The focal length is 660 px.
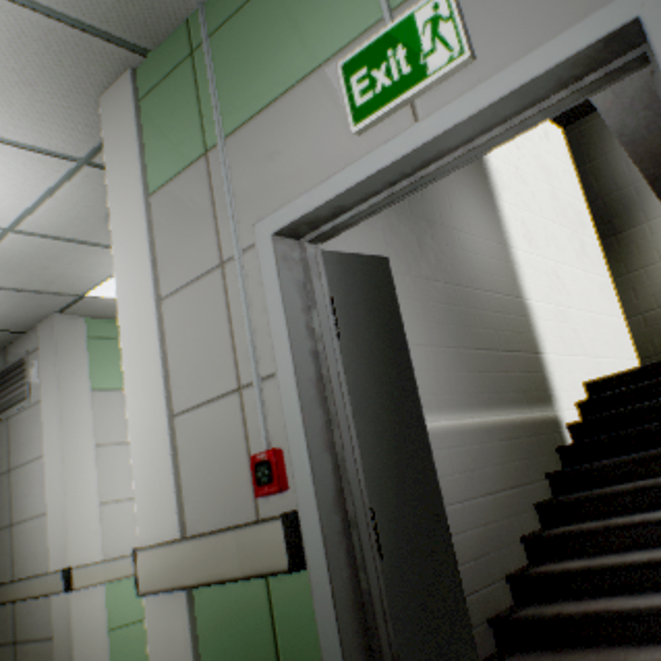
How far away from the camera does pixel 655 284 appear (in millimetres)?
7270

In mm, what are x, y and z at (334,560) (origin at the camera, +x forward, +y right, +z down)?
(2149, 25, 713)

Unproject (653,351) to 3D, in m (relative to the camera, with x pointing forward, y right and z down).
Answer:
(7.26, 3.70, 0.22)

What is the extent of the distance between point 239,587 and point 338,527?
49 centimetres

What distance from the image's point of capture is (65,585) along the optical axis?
18.5ft

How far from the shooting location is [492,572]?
162 inches

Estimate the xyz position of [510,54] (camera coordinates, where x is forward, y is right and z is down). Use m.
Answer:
(1.78, 0.51, -0.78)

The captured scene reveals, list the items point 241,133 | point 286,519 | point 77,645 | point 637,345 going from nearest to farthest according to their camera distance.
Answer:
point 286,519 → point 241,133 → point 77,645 → point 637,345

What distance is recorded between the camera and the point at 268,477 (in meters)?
2.30

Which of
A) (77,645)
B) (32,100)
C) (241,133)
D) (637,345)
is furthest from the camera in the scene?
(637,345)

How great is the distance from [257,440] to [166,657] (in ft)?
3.06

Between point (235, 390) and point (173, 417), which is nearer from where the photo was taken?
point (235, 390)

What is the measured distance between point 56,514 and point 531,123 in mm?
5315

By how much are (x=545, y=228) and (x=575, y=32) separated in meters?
5.27

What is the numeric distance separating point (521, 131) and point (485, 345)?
3.12 m

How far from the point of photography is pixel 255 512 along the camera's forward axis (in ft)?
7.88

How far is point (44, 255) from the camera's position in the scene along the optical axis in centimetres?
502

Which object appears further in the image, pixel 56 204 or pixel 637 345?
pixel 637 345

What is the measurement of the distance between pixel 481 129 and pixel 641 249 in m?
6.35

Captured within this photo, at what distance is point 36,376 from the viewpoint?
6387 mm

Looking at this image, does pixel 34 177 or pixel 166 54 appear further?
pixel 34 177

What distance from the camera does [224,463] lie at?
254 centimetres

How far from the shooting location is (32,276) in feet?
17.5
